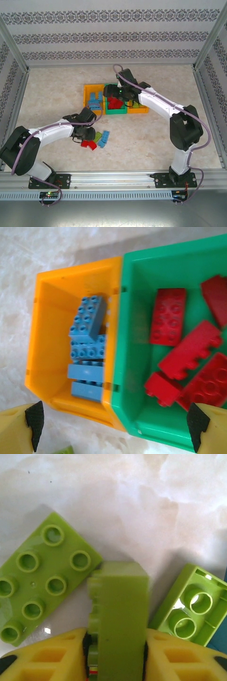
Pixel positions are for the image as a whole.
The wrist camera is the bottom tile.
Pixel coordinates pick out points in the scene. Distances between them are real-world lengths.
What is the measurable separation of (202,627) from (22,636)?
97 mm

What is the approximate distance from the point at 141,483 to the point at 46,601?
0.07m

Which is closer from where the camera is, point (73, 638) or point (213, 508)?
point (73, 638)

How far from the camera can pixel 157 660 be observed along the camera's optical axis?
62 mm

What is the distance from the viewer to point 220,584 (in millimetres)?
99

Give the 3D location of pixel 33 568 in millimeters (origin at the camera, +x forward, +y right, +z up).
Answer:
(82, -35, -1)

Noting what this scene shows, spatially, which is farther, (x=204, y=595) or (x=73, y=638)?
(x=204, y=595)

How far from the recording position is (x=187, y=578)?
0.09 meters

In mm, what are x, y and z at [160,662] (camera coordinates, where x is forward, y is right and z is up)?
(60, 15, -31)

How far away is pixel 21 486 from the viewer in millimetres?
86

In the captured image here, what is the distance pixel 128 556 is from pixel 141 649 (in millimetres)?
47

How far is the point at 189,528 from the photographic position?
3.99 inches

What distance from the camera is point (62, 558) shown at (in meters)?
0.09

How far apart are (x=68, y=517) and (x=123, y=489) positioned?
0.03 meters

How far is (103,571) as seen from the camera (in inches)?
2.89

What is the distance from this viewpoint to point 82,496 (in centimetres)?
9.1

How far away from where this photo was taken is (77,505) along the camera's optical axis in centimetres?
9.1

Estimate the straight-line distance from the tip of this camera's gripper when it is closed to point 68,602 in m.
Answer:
0.03

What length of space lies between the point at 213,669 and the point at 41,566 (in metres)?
0.08

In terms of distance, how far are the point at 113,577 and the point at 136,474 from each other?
0.06m

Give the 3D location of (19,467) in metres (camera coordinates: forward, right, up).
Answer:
(0.085, -0.043, 0.046)

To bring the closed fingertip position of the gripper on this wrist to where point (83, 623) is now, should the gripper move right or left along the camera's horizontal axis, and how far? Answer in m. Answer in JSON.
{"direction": "left", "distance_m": 0.018}

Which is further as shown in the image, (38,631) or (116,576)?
(38,631)

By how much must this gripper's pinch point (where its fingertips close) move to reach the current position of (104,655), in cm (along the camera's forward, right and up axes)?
(-2.0, -0.5, 0.0)
